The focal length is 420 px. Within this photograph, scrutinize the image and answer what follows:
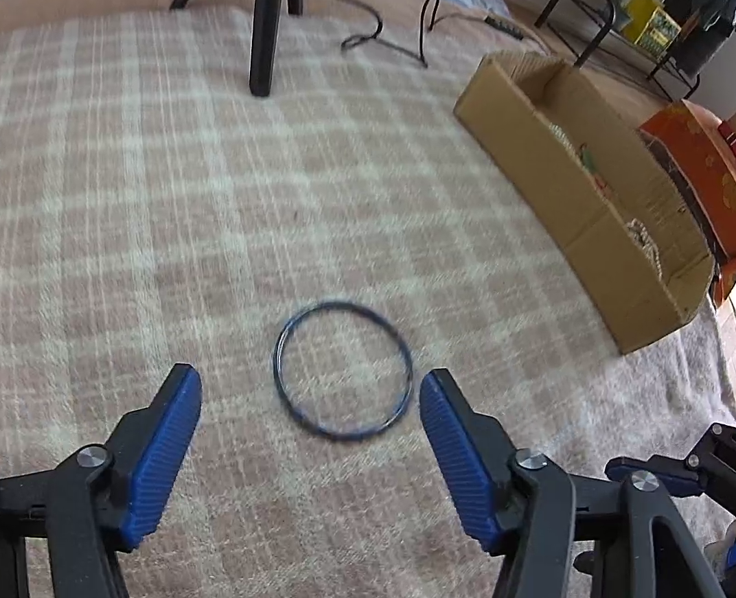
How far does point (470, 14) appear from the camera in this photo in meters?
0.473

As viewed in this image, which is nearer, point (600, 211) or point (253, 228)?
point (253, 228)

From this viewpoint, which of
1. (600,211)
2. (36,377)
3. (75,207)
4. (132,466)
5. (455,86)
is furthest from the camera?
(455,86)

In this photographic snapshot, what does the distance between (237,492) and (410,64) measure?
1.185 ft

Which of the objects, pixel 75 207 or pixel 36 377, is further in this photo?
pixel 75 207

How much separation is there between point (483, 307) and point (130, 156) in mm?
225

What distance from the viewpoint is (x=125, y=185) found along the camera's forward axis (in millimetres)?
193

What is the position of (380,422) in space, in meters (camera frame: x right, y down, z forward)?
(0.007, 0.059, 0.196)

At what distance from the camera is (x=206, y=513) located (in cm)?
15.0

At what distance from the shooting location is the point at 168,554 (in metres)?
0.136

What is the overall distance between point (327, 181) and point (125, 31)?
209 mm

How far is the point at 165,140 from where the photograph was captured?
0.703 ft

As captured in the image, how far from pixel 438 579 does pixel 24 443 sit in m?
0.200

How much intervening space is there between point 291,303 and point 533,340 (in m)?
0.154

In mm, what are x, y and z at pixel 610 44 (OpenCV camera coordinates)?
(1516, -1437, 1884)

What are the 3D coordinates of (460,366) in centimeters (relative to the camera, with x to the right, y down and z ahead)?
(5.1, 3.7, 22.7)

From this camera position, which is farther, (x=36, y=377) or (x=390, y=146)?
(x=390, y=146)

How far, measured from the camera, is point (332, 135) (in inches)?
10.39

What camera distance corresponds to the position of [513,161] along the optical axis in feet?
1.007

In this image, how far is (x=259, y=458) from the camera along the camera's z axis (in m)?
0.169

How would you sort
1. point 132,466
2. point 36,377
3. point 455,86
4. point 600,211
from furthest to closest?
point 455,86
point 600,211
point 36,377
point 132,466

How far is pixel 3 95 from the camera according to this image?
17.7 centimetres

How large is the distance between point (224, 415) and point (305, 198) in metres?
0.128
